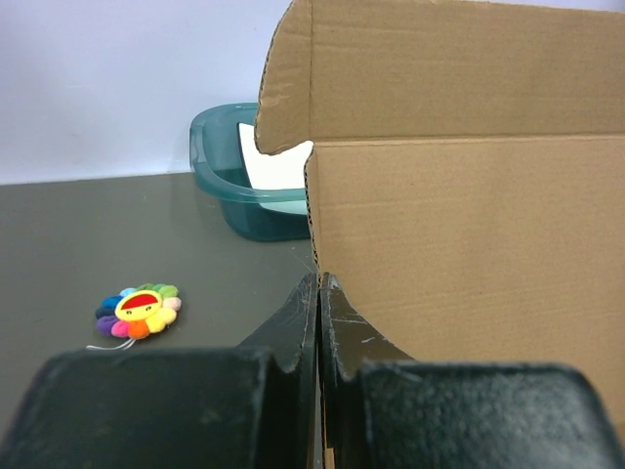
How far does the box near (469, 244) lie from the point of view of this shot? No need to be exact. Roughly 0.20m.
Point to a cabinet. Not in the image.
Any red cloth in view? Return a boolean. False
